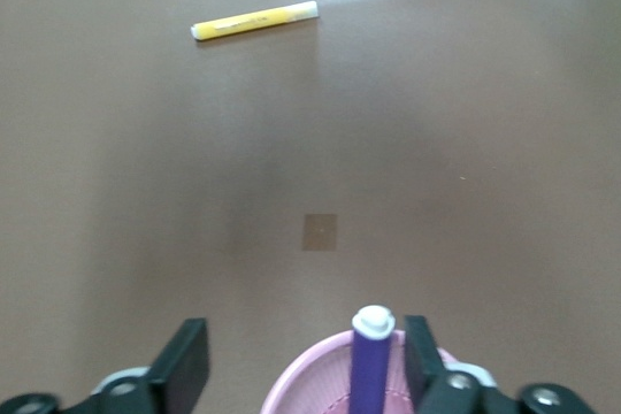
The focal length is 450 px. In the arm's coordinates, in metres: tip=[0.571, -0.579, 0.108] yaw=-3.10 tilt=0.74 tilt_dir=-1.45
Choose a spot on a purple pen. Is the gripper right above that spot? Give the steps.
Purple pen: at (369, 381)
Spot straight below the gripper: (314, 350)
Offset right in the image ≈ 0.022 m
Offset up in the image ≈ -0.015 m
Image right, in the arm's axes = (cos(yaw), sin(yaw)) = (cos(-3.10), sin(-3.10)) = (-0.999, -0.042)
Image up, in the arm's axes = (-sin(yaw), cos(yaw)) = (0.042, -0.999)
Move = offset right · image right + offset up · image up = 0.022 · (-0.999, -0.042) + (-0.015) · (0.042, -0.999) = (-0.023, 0.014) m
New position = tip + move = (0.571, -0.579) + (-0.023, 0.014) = (0.548, -0.565) m
Length of the move = √((-0.023)² + 0.014²) = 0.027 m
Lined up (within 0.02 m)? 0.027 ≥ 0.02, so no
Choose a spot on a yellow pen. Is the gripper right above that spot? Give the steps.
Yellow pen: at (254, 21)
Spot straight below the gripper: (314, 350)
Offset right in the image ≈ -0.080 m
Offset up in the image ≈ 0.357 m
Image right, in the arm's axes = (cos(yaw), sin(yaw)) = (cos(-3.10), sin(-3.10)) = (-0.999, -0.042)
Image up, in the arm's axes = (-sin(yaw), cos(yaw)) = (0.042, -0.999)
Move = offset right · image right + offset up · image up = -0.080 · (-0.999, -0.042) + 0.357 · (0.042, -0.999) = (0.095, -0.353) m
New position = tip + move = (0.571, -0.579) + (0.095, -0.353) = (0.666, -0.932) m
Length of the move = √(0.095² + (-0.353)²) = 0.366 m
Lined up (within 0.02 m)? 0.366 ≥ 0.02, so no
